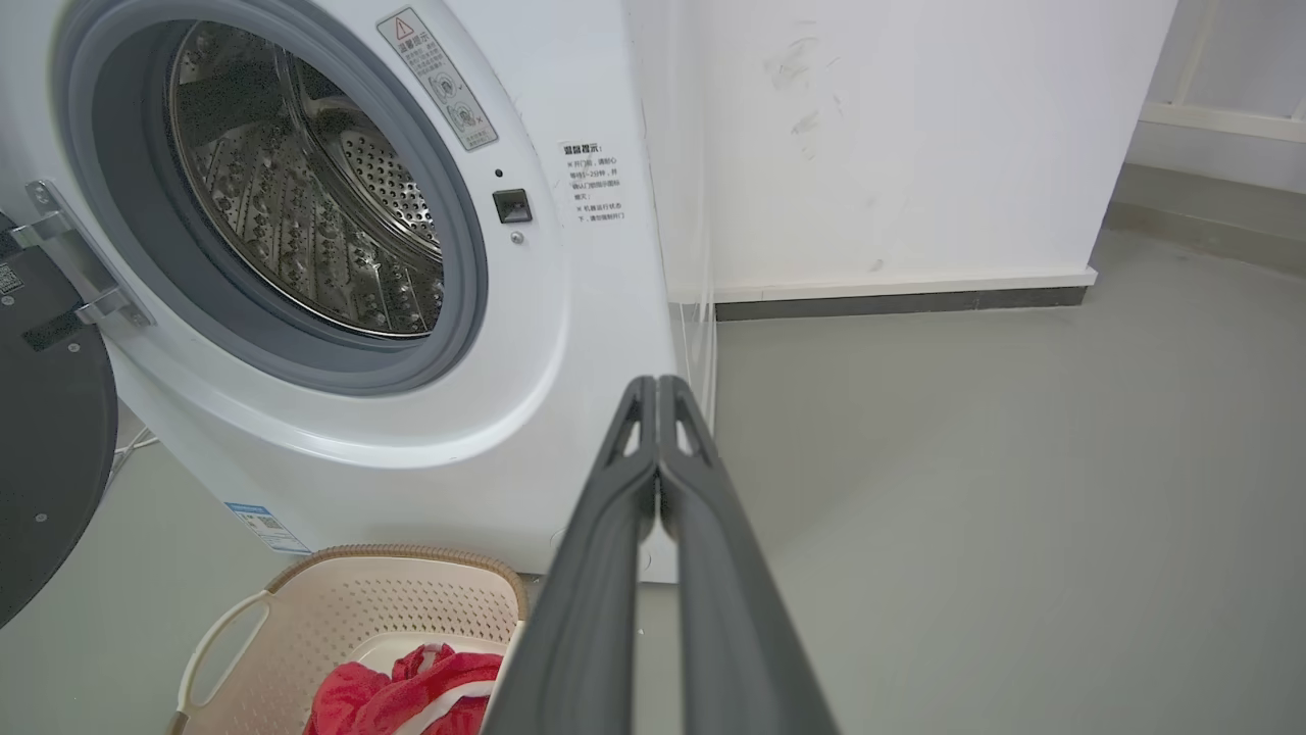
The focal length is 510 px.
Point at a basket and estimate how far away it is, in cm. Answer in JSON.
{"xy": [337, 602], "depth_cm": 56.9}
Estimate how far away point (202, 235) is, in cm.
47.5
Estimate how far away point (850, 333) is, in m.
0.95
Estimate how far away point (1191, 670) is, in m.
0.44
